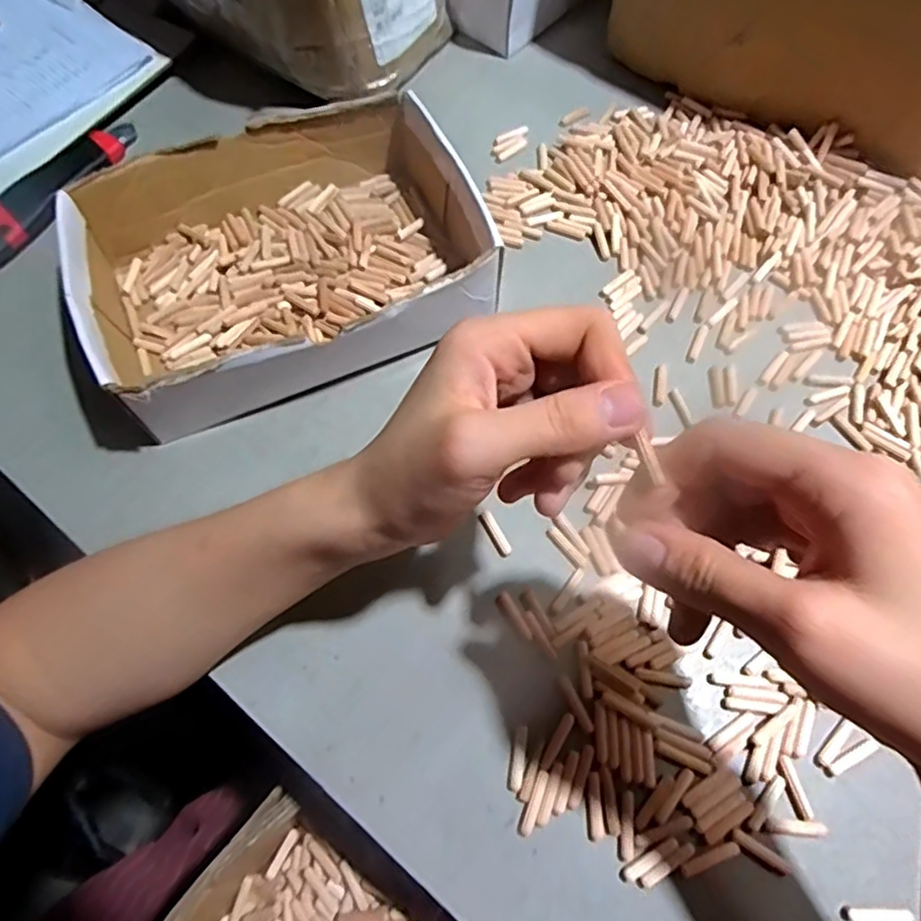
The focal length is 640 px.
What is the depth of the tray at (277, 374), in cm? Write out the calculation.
Endpoints: (76, 333), (475, 183)
Real size ≈ 27.7 cm
Size in the image = √((475 − 76)² + (333 − 183)²) = 426 px
Distance from the camera = focal length × real size ÷ size in the image = 640 × 27.7 ÷ 426 = 41.6 cm
